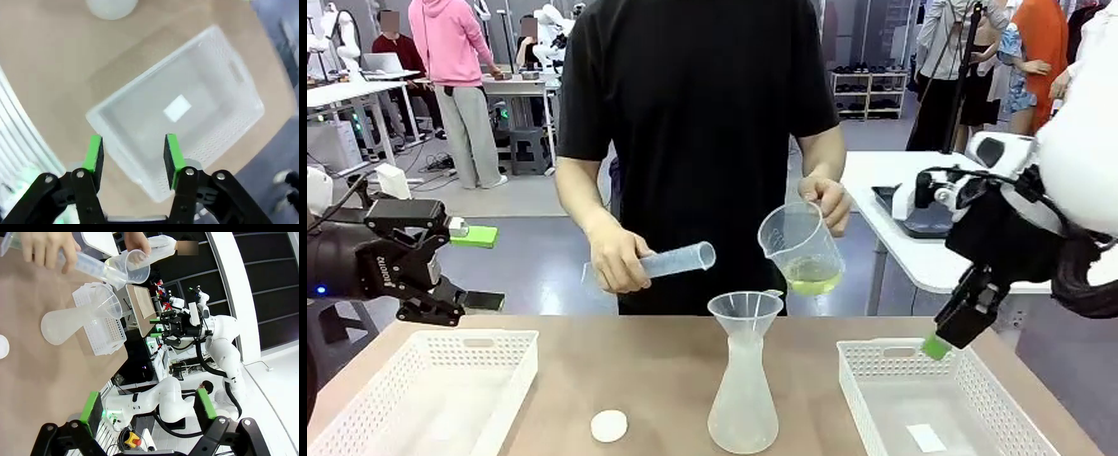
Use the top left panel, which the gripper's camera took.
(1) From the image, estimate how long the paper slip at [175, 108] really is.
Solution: It's about 0.053 m long.
